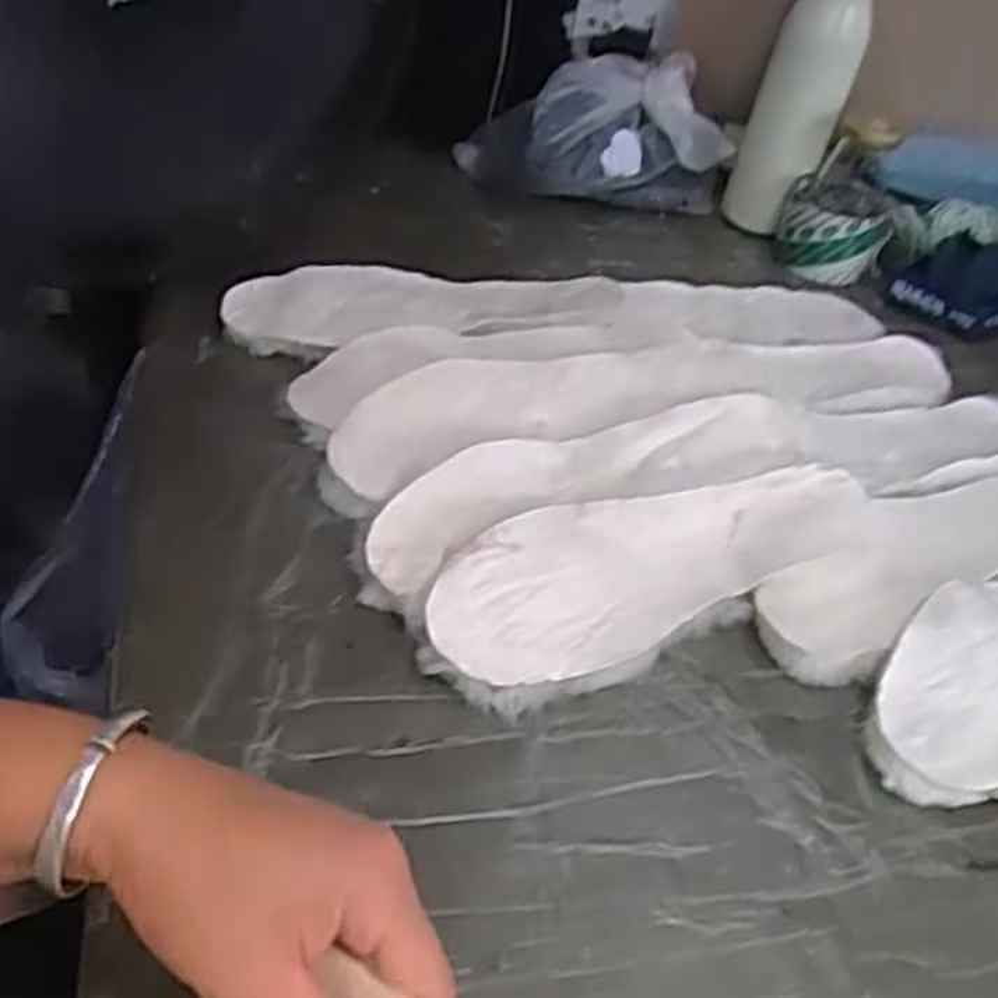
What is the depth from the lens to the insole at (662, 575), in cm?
55.6
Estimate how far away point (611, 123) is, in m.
0.86
